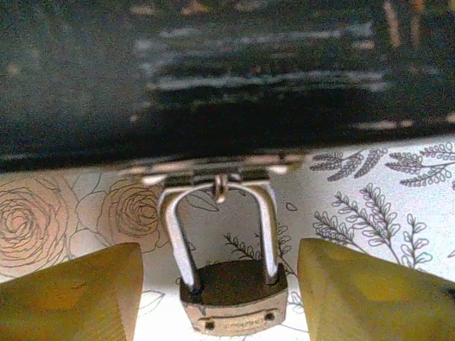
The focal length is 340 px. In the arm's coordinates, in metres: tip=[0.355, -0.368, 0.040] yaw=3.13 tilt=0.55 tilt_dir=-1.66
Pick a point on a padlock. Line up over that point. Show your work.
Padlock: at (232, 302)
Where the gripper would land: (217, 240)
Offset right in the image ≈ 0.003 m
Offset up in the image ≈ -0.015 m
Image right, in the arm's axes = (cos(yaw), sin(yaw)) = (cos(3.13), sin(3.13)) = (-1.000, 0.012)
Image up, in the arm's axes = (-sin(yaw), cos(yaw)) = (-0.012, -1.000)
Move = offset right · image right + offset up · image up = 0.003 · (-1.000, 0.012) + (-0.015) · (-0.012, -1.000) = (-0.003, 0.015) m
Target = tip + move = (0.355, -0.368) + (-0.003, 0.015) = (0.352, -0.353) m
Distance to move = √((-0.003)² + 0.015²) = 0.015 m
Lined up to begin with (within 0.02 m)? 0.015 < 0.02, so yes
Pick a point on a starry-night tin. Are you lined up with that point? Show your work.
Starry-night tin: at (151, 39)
Where the gripper would land: (217, 240)
Offset right in the image ≈ -0.009 m
Offset up in the image ≈ 0.039 m
Image right, in the arm's axes = (cos(yaw), sin(yaw)) = (cos(3.13), sin(3.13)) = (-1.000, 0.012)
Image up, in the arm's axes = (-sin(yaw), cos(yaw)) = (-0.012, -1.000)
Move = offset right · image right + offset up · image up = -0.009 · (-1.000, 0.012) + 0.039 · (-0.012, -1.000) = (0.009, -0.039) m
Target = tip + move = (0.355, -0.368) + (0.009, -0.039) = (0.364, -0.407) m
Distance to move = √(0.009² + (-0.039)²) = 0.040 m
Lined up (within 0.02 m)? 0.040 ≥ 0.02, so no
